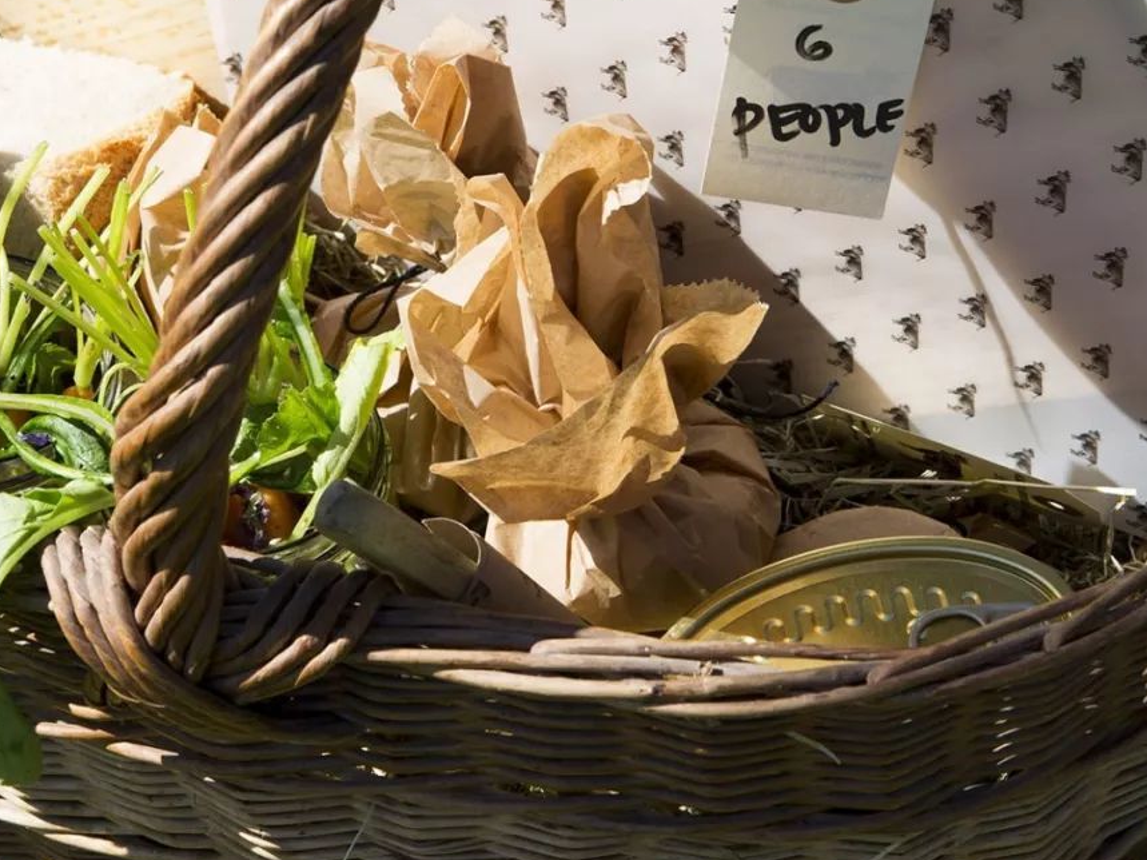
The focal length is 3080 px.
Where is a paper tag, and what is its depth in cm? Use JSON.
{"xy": [819, 75], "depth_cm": 97.2}
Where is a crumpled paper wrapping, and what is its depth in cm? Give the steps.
Pixel: (592, 386)
Edges: (548, 152), (669, 620)
Size in the image = sqrt((669 - 548)**2 + (620 - 152)**2) = 483 px
True size ~ 15.0 cm
Depth = focal length * true size / size in the image = 3080 * 15.0 / 483 = 95.7 cm
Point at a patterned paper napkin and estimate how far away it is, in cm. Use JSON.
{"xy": [648, 27], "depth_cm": 103.7}
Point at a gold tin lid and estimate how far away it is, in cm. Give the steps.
Pixel: (876, 597)
Edges: (673, 626), (1054, 574)
Size in the image = sqrt((1054 - 673)**2 + (626 - 574)**2) = 385 px
True size ~ 11.6 cm
Depth = focal length * true size / size in the image = 3080 * 11.6 / 385 = 92.8 cm
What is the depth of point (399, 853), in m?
0.91
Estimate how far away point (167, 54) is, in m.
1.15
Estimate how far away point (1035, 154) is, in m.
1.00
